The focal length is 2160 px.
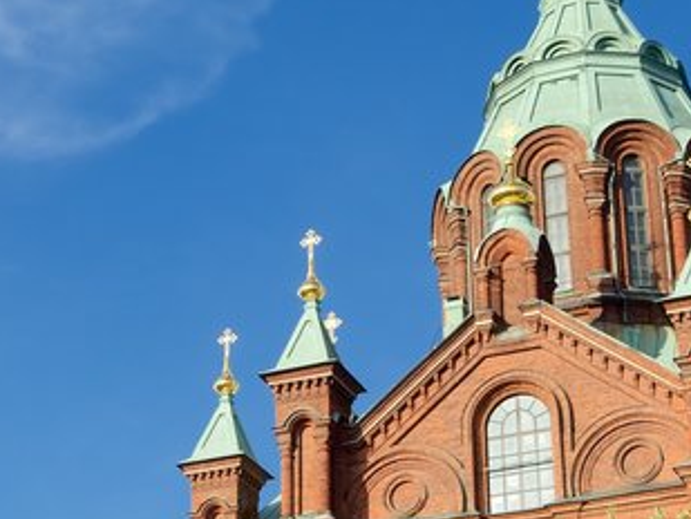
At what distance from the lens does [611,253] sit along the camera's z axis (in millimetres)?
54407

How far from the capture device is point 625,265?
54799 mm

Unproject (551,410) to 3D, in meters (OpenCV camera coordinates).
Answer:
(4.58, 3.38, 48.50)

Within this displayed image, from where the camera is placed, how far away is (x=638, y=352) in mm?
48222

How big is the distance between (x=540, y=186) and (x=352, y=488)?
1119 cm

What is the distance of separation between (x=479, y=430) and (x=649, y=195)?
10064 mm

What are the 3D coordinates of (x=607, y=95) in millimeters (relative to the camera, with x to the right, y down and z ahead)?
(6821, -4287, 57386)

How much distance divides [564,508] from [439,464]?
3.45 metres

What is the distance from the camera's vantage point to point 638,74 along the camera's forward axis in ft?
191

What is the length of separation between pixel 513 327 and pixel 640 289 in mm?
6008

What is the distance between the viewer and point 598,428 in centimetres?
4777

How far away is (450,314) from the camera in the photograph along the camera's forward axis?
5764cm

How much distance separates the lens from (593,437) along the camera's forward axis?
47.7 metres

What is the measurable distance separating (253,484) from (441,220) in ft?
36.5

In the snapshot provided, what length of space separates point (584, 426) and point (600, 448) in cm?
64

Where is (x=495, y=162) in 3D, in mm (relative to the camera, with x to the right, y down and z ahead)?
(3907, -2538, 57169)

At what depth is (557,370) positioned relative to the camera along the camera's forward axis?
48.8 metres

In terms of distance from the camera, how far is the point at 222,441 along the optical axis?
51.2 m
